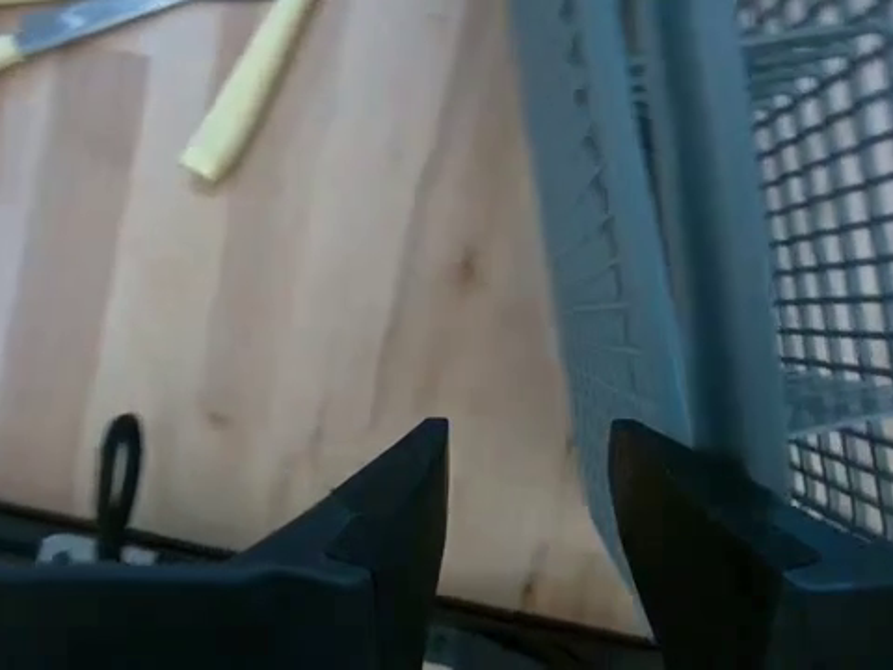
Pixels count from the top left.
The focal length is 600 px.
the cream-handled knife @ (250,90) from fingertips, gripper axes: 0.115 meters left, 0.071 meters up, 0.226 meters forward
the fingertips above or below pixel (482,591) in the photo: above
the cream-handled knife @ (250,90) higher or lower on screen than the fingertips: higher
